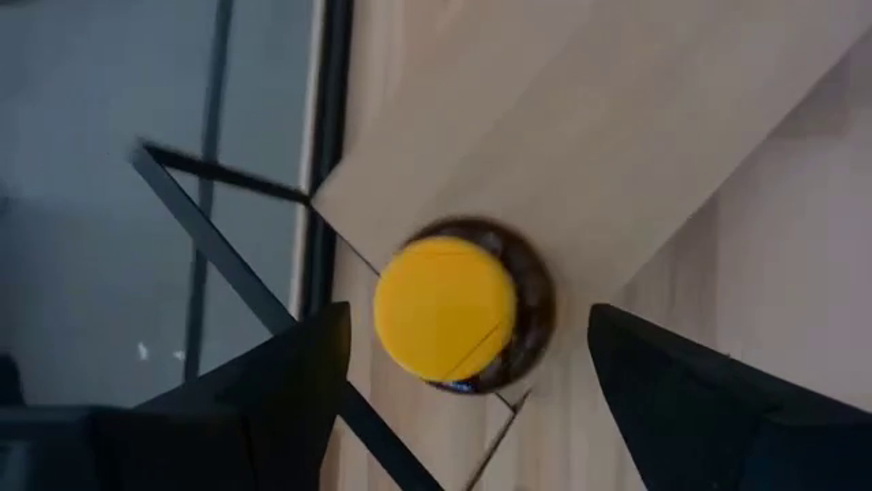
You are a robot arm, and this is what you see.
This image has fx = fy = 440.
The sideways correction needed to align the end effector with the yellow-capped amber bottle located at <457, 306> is 0.5 cm to the left.
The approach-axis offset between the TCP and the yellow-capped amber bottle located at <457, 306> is 2.6 cm.
